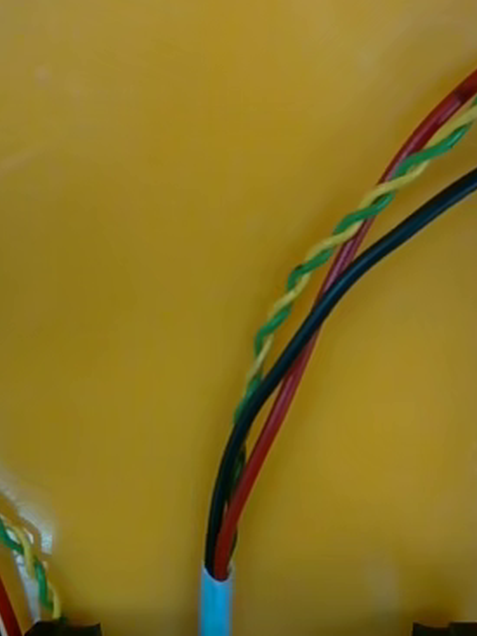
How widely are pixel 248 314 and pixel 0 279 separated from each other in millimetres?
30

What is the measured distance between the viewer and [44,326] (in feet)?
0.274

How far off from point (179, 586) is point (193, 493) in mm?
16

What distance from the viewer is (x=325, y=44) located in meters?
0.072

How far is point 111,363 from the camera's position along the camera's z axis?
85mm

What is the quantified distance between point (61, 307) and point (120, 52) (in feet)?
0.098

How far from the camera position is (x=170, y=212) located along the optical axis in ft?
0.258

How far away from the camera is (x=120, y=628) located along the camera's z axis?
0.100 meters

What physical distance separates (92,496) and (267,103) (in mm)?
55

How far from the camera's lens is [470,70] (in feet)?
0.242

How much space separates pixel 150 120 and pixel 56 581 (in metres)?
0.065

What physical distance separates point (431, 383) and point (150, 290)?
0.037 m

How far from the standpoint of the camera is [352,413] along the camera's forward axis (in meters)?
0.088

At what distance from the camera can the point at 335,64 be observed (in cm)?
7.3

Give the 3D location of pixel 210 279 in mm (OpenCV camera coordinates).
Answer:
(-3, -5, 82)

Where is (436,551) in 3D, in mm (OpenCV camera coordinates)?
(28, 33, 97)

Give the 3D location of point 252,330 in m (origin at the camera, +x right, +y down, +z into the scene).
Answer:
(0.002, 0.001, 0.084)

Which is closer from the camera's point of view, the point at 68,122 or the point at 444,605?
the point at 68,122

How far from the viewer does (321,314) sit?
0.081 meters

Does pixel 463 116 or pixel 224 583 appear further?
pixel 224 583
